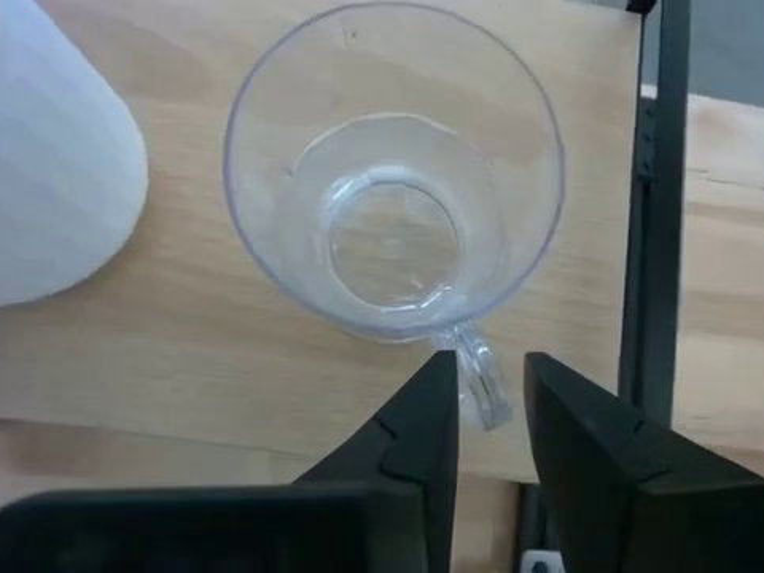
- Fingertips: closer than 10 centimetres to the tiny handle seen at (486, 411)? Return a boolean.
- true
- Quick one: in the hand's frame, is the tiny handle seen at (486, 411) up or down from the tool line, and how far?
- down by 5.0 centimetres
